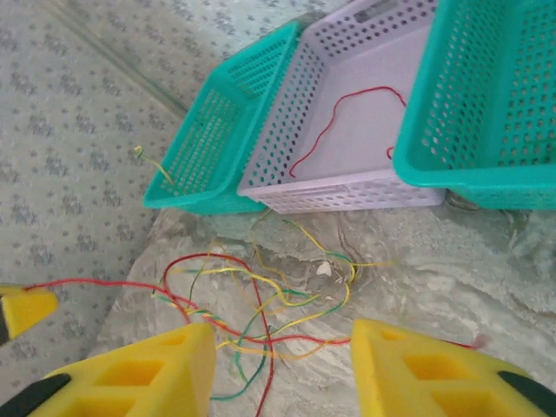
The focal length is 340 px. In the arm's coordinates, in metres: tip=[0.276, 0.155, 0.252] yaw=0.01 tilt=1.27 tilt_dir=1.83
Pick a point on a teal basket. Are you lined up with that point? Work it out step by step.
Teal basket: at (478, 138)
Spot straight below the gripper: below the image
Offset right in the image ≈ 0.085 m
Offset up in the image ≈ 0.239 m
Image right, in the arm's axes = (cos(yaw), sin(yaw)) = (cos(0.01), sin(0.01)) = (1.000, 0.010)
Image up, in the arm's axes = (-sin(yaw), cos(yaw)) = (-0.010, 1.000)
Move = offset right × image right + offset up × image up = 0.085 × (1.000, 0.010) + 0.239 × (-0.010, 1.000) = (0.083, 0.240) m
New position = tip + move = (0.276, 0.155) + (0.083, 0.240) = (0.359, 0.395) m
Length of the move = √(0.083² + 0.240²) = 0.254 m
Lined up (within 0.02 m)? 0.254 ≥ 0.02, so no
